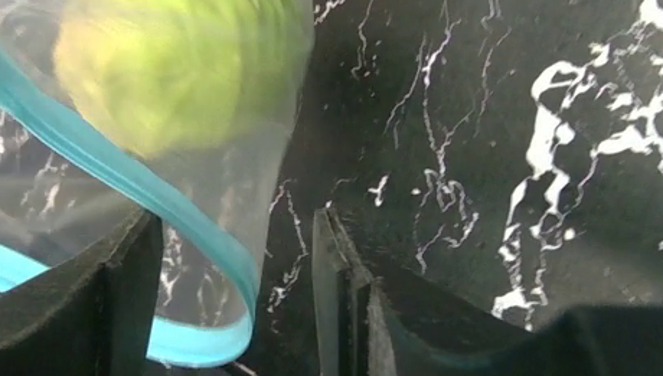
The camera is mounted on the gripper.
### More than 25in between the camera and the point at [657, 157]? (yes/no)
no

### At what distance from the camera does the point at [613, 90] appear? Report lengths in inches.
10.6in

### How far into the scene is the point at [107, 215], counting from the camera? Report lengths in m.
0.430m

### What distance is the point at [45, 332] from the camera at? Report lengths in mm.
73mm

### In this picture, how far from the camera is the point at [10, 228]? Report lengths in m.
0.491m

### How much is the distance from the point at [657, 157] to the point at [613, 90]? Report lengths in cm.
3.2cm

